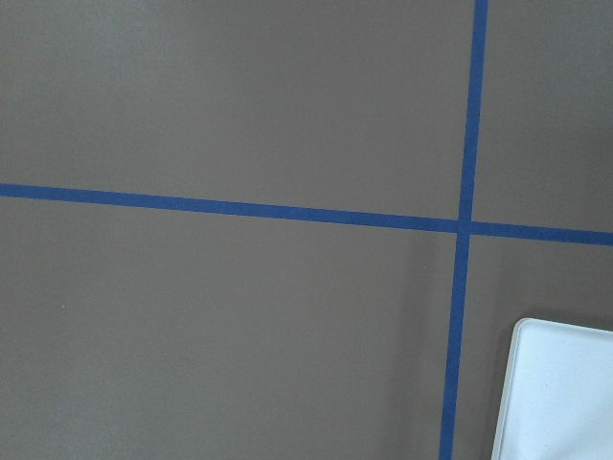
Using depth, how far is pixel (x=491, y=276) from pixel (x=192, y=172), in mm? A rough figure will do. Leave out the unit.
245
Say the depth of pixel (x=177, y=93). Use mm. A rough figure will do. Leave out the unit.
351
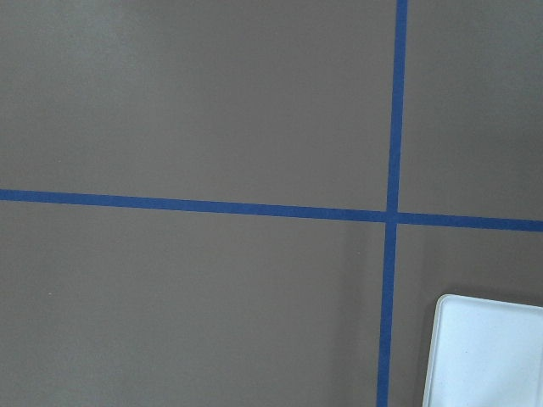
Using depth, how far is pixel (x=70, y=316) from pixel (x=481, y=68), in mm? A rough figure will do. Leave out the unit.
438
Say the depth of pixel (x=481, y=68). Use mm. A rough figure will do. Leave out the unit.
356
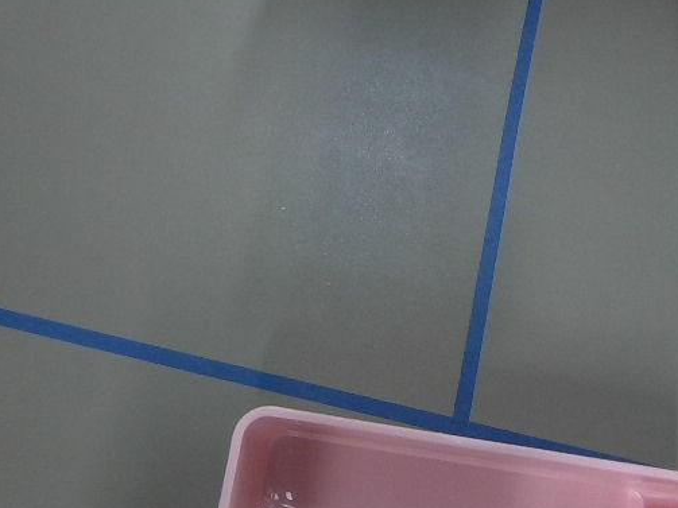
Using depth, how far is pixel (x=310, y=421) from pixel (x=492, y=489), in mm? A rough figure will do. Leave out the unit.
150
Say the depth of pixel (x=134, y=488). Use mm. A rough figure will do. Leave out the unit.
358
